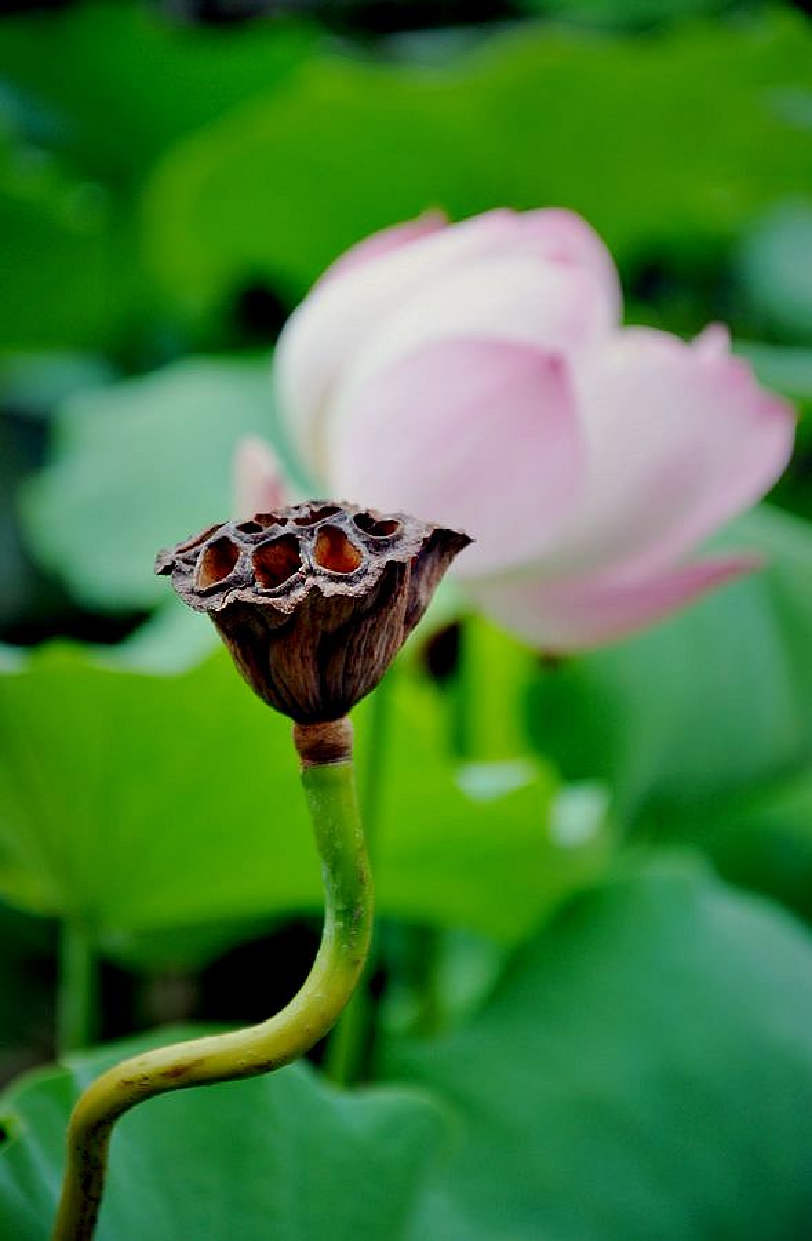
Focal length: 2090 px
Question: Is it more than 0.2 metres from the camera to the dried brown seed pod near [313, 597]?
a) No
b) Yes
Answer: b) Yes

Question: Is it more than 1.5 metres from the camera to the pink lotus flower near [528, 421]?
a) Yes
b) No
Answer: b) No

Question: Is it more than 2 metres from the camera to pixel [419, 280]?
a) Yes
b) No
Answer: b) No

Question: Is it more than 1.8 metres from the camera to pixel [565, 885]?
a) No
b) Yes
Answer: a) No

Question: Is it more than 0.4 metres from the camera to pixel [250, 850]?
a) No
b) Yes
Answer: b) Yes

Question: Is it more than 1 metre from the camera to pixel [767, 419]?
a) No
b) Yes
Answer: a) No

